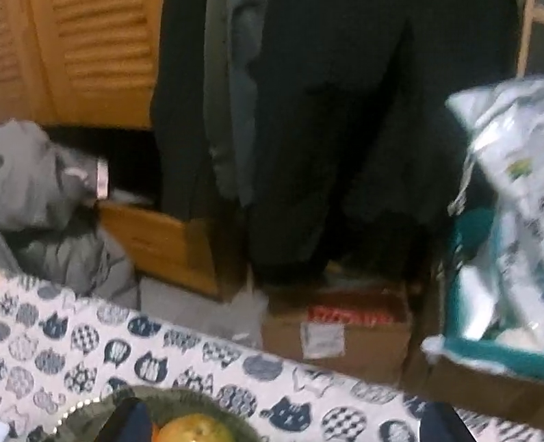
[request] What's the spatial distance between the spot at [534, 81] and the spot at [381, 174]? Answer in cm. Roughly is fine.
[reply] around 26cm
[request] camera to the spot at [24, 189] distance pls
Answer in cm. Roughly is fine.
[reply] around 73cm
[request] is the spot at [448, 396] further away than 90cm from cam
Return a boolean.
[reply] false
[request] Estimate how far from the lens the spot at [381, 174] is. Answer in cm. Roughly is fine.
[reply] around 59cm
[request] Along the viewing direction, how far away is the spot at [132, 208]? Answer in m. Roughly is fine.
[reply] around 0.93m
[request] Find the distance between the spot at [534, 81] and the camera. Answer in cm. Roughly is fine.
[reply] around 42cm
